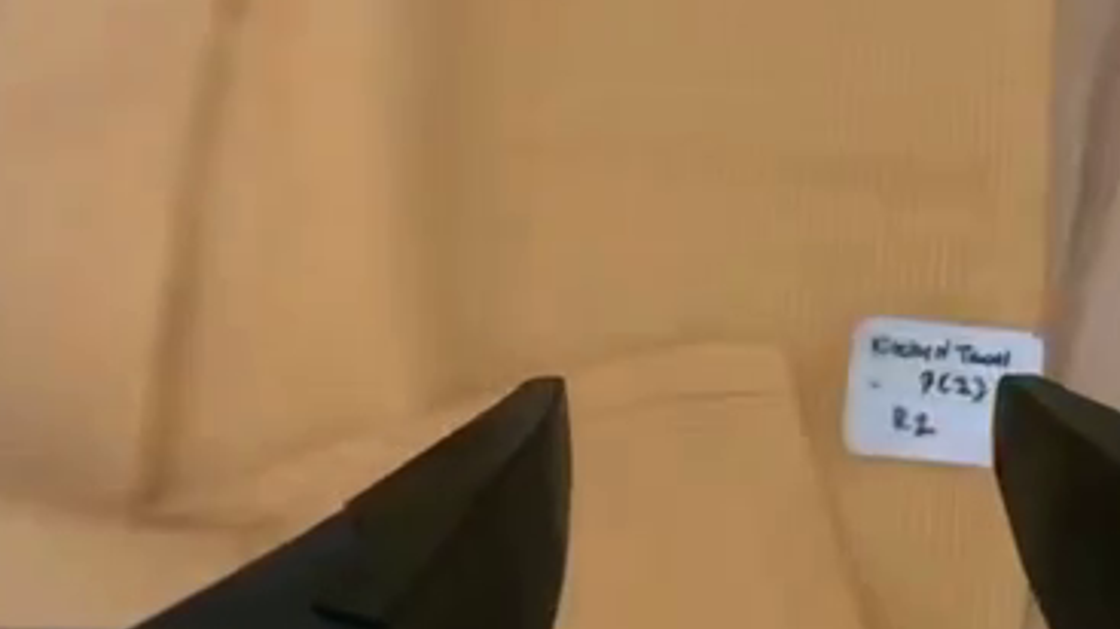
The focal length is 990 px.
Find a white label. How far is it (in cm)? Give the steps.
Position in the image: (944, 392)
Edges: (935, 463), (950, 324)
Span in the image = sqrt((950 - 935)^2 + (463 - 324)^2) = 140 px
Physical span: about 3.6 cm
Depth = focal length * physical span / span in the image = 990 * 3.6 / 140 = 25.5 cm
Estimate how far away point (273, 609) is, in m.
0.061
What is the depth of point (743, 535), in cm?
25.0
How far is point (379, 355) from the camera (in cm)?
26.6
